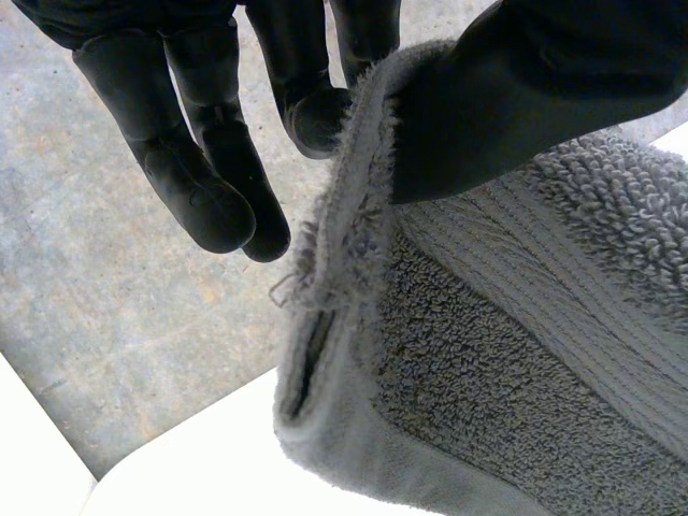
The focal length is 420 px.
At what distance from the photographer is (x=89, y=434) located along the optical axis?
1.909ft

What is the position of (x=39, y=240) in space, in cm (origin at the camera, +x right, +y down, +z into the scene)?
(-39.7, -2.8, 54.3)

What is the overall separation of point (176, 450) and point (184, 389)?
0.307ft

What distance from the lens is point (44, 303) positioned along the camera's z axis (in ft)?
1.810

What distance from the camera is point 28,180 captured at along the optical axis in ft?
1.750

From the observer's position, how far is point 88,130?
545mm

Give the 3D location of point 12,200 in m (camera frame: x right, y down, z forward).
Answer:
(-0.423, -0.078, 0.531)

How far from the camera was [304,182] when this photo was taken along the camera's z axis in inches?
24.62

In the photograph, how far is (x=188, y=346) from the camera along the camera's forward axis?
60.4cm

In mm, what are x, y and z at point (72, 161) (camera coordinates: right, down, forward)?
(-354, -130, 544)

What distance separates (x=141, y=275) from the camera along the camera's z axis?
1.898 feet

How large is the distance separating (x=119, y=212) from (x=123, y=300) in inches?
4.73

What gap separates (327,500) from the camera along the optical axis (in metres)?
0.330

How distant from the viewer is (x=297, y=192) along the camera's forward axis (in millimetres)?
624

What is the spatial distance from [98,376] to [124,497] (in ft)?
0.547

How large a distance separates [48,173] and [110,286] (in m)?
0.163

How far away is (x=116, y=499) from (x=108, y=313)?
23.1 centimetres

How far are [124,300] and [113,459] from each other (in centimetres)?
22.7
